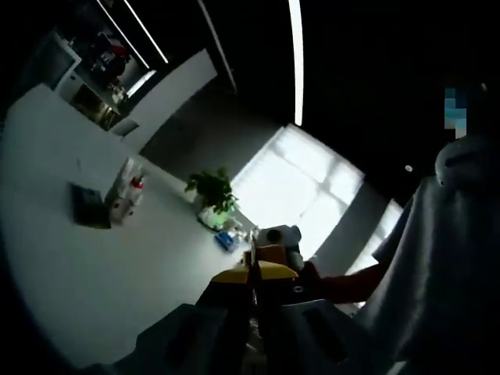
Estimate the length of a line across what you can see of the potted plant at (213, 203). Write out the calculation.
Actual size ≈ 43.8 cm
Edge pixels: (202, 172), (221, 224)
Size in pixels = √((221 − 202)² + (224 − 172)²) = 55 px
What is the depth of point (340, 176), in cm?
251.9
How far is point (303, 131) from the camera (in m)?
2.885
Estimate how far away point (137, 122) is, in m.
2.165
